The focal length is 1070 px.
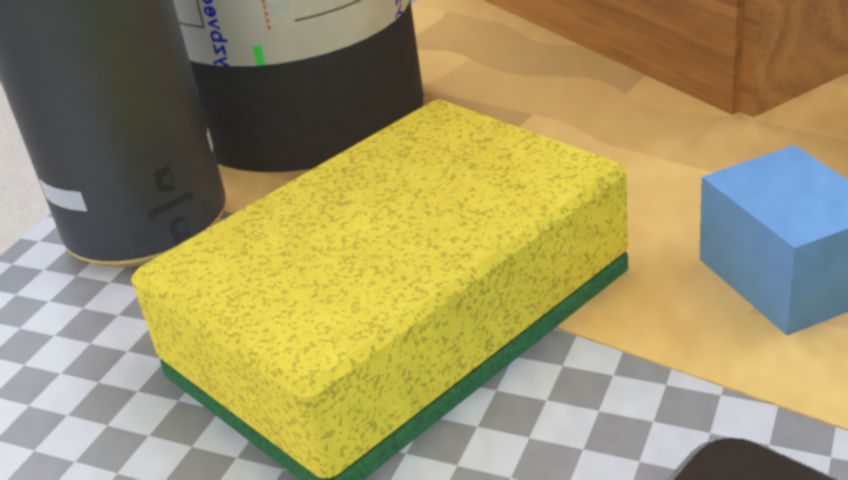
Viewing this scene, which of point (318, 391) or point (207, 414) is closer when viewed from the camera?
point (318, 391)

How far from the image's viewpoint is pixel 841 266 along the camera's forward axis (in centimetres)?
25.9

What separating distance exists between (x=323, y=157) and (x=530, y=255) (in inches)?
4.86

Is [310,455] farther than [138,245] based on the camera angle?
No

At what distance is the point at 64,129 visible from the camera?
296mm

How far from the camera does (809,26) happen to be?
34.9 cm

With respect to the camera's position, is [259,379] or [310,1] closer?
[259,379]

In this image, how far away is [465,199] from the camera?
27.1cm

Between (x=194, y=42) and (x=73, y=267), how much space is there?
0.266ft

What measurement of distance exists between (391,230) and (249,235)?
1.44 inches

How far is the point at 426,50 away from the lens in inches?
16.94

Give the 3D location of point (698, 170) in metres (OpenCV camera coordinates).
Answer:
(0.085, -0.022, 0.332)

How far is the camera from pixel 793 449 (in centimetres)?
23.5

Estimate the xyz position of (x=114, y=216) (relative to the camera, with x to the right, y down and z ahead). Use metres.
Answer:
(-0.090, -0.007, 0.312)

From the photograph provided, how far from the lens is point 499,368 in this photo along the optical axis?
0.265 meters

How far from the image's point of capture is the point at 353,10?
1.117 feet

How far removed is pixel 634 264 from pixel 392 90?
11.3cm
